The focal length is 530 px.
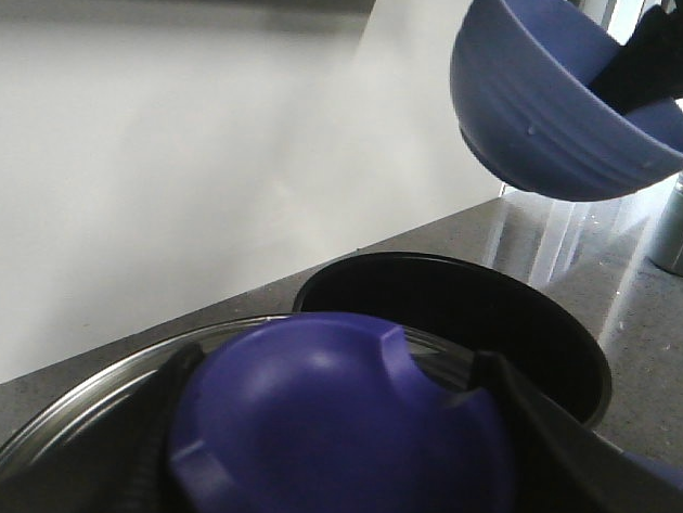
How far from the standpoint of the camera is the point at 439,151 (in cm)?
70.5

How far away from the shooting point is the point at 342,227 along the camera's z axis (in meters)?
0.621

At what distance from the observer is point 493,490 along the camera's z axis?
0.272ft

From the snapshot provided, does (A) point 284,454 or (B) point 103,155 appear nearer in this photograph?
(A) point 284,454

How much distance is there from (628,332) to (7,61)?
599mm

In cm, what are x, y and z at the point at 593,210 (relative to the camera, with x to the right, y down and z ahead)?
(41.7, -7.6, 88.9)

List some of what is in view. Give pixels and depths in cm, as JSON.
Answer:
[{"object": "lid", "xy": [92, 404], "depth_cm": 22.3}, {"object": "pot", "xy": [451, 320], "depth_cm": 39.4}, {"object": "lighter blue bowl", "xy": [558, 99], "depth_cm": 23.2}]

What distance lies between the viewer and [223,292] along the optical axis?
531mm

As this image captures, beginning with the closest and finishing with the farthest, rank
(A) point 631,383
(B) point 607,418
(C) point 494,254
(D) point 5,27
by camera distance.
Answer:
1. (D) point 5,27
2. (B) point 607,418
3. (A) point 631,383
4. (C) point 494,254

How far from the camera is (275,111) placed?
0.479 metres

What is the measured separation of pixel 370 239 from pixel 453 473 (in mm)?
591

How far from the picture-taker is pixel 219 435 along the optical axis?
0.084 meters

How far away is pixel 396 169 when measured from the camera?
0.652 m

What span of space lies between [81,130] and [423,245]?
17.48 inches

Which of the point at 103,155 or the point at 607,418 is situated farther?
the point at 607,418

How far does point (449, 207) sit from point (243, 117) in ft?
1.371

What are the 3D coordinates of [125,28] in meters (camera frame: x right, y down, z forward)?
(-0.145, -0.153, 0.357)

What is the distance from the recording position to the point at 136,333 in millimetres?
473
